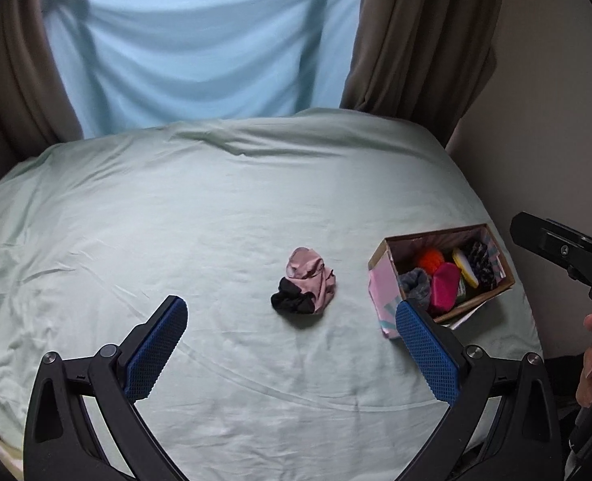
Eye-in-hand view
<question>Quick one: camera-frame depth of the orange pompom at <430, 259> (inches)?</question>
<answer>17.6 inches</answer>
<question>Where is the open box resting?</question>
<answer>On the bed</answer>
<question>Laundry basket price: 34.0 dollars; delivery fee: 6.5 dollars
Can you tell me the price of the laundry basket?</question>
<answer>The laundry basket's price is 34.0 dollars.</answer>
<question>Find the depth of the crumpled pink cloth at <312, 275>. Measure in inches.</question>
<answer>17.6 inches</answer>
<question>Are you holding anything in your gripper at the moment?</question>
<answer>No, my gripper is open and empty.</answer>
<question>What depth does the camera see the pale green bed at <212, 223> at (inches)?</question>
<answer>20.1 inches</answer>
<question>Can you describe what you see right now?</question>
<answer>I see a bed with a pale sheet, a bunched pink and black cloth lying on it, an open box of colourful soft items to the right, and curtains at the back.</answer>
